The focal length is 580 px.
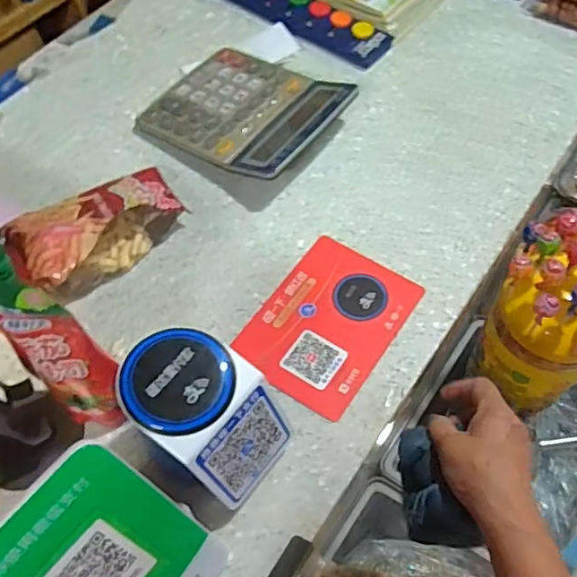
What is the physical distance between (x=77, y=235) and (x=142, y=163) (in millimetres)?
154

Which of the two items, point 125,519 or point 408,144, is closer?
point 125,519

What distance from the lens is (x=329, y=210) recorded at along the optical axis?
0.608 meters

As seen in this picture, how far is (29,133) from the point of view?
70.3 cm

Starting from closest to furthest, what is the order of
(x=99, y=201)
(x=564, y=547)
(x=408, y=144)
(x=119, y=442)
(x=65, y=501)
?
(x=65, y=501), (x=119, y=442), (x=99, y=201), (x=408, y=144), (x=564, y=547)

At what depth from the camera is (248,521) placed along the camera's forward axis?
1.471 feet

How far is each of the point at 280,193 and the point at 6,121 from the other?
12.99 inches

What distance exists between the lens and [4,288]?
0.370 meters

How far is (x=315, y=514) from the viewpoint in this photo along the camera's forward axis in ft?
1.460

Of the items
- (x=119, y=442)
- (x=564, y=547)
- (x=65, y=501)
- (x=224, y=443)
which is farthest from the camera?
(x=564, y=547)

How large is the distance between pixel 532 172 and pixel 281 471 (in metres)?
0.418

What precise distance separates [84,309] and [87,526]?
25.3 cm

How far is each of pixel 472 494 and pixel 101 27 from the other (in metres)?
0.725

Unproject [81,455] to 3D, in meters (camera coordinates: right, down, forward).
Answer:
(-0.115, 0.096, 0.343)

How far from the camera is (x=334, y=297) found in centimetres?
55.0

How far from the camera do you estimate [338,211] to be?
1.988ft

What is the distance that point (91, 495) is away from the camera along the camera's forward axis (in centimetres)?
35.3

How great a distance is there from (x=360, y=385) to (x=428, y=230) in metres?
0.187

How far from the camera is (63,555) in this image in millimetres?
348

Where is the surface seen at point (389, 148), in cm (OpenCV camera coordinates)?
(11.7, -15.5, 65.6)

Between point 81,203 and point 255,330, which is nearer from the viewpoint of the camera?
point 255,330

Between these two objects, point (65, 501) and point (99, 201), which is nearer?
point (65, 501)

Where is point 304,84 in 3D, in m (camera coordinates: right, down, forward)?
(0.023, -0.227, 0.678)
